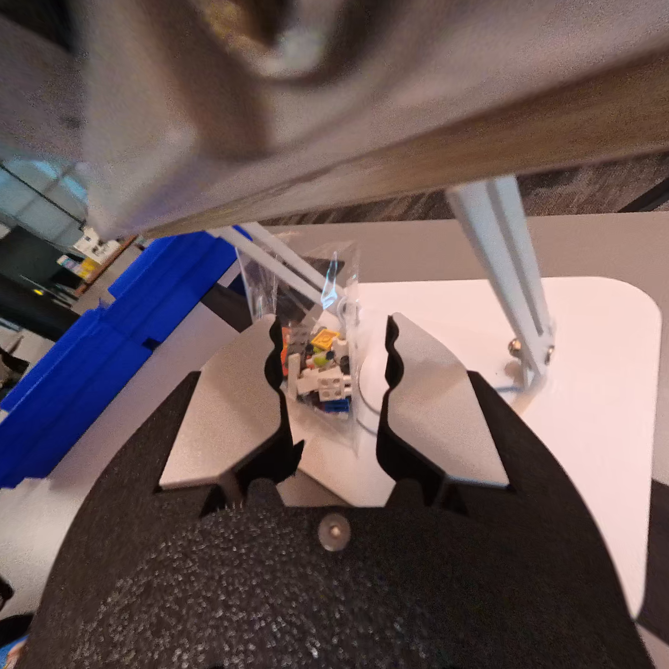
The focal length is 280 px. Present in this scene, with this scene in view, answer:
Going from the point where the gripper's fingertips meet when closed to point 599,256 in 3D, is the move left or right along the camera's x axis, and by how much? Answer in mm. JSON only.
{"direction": "right", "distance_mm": 159}

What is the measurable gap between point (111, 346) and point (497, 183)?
0.586 metres

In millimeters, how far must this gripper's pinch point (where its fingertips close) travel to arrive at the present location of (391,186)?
100

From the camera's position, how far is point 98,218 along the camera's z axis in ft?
0.289

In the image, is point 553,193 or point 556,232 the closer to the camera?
point 556,232

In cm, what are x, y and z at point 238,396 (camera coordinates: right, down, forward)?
(-2.8, 1.8, 8.2)

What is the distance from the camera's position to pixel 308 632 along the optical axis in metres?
0.039

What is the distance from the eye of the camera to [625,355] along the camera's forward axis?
0.431ft

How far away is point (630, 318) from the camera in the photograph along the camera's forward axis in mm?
139

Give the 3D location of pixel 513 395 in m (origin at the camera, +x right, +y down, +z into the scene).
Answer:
(0.095, 0.032, 0.148)

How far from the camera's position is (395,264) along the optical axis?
271 millimetres

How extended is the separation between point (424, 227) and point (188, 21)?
0.912 feet

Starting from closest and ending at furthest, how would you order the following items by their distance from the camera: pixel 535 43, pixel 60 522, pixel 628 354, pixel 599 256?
1. pixel 535 43
2. pixel 628 354
3. pixel 599 256
4. pixel 60 522

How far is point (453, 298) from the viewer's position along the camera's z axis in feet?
0.667

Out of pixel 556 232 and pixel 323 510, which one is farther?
pixel 556 232

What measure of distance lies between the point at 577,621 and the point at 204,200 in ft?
0.311

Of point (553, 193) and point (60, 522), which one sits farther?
point (553, 193)

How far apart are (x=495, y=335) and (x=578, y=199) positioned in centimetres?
127.9

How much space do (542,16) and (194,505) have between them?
8.1cm

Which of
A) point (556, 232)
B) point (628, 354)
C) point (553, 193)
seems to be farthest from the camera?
point (553, 193)

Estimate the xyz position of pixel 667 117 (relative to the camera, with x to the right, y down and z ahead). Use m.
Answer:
(0.029, -0.019, 0.025)

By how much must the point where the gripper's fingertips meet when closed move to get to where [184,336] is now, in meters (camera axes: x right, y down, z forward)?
(-0.258, 0.013, 0.337)

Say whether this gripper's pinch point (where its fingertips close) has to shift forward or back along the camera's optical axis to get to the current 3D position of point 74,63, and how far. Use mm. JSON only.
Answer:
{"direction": "back", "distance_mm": 107}

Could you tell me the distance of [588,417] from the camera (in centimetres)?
12.7

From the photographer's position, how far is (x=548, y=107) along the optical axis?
3.8cm

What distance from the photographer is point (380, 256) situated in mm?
291

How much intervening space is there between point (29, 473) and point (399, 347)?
665mm
